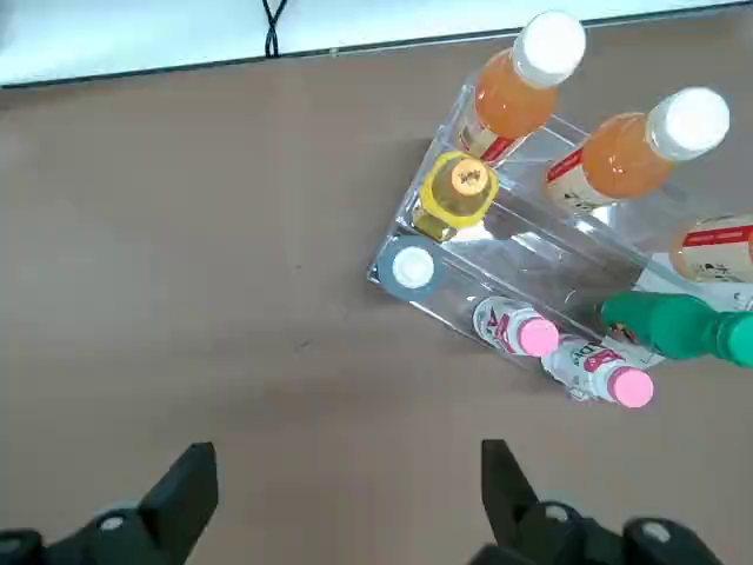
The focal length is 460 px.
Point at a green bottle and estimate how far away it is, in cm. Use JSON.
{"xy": [675, 324], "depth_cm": 42.2}
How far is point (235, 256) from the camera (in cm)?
65.9
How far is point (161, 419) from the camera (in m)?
0.67
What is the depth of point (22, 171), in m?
0.67
